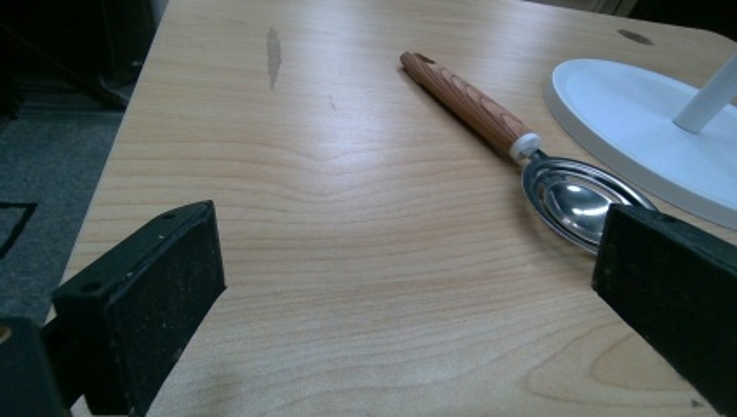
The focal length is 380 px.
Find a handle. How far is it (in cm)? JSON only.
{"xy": [497, 125], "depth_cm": 21.4}
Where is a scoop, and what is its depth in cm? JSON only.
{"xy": [572, 190], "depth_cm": 19.0}
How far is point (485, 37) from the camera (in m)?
0.368
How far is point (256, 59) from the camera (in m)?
0.244
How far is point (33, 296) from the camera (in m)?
0.770
